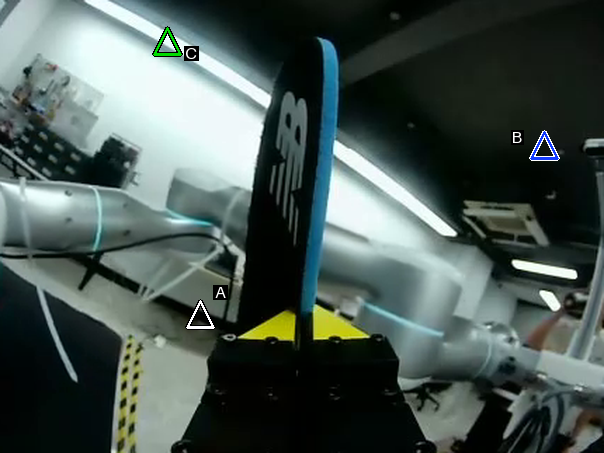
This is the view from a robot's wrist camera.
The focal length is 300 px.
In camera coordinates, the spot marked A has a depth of 10.1 feet.
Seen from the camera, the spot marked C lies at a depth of 7.5 feet.
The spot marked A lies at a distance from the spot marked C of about 9.6 feet.
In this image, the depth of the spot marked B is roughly 7.3 feet.
